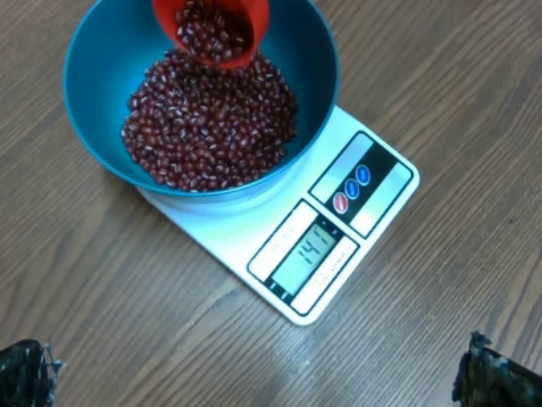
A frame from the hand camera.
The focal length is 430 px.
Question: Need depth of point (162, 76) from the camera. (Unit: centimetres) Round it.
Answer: 32 cm

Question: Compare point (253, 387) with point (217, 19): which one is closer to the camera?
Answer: point (217, 19)

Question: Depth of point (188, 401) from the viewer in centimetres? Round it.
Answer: 29 cm

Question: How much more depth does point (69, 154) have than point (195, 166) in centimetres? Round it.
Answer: 6 cm

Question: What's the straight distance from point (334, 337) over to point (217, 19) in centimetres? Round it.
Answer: 22 cm

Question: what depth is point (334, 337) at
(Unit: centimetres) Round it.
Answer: 31 cm

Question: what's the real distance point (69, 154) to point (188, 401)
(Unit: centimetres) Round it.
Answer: 22 cm

